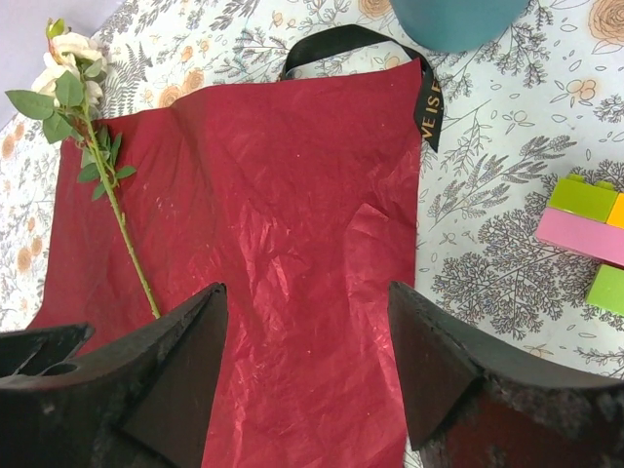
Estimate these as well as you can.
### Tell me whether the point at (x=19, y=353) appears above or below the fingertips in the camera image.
In the camera image, the point at (x=19, y=353) is below the fingertips.

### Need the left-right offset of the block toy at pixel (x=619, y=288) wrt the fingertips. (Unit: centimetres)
Close to 17.9 cm to the right.

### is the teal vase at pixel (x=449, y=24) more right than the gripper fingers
Yes.

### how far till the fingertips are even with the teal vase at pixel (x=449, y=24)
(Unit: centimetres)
About 21.3 cm along the axis.

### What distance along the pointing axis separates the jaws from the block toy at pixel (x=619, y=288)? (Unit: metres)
0.050 m.

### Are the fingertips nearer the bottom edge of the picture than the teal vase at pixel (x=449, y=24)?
Yes.

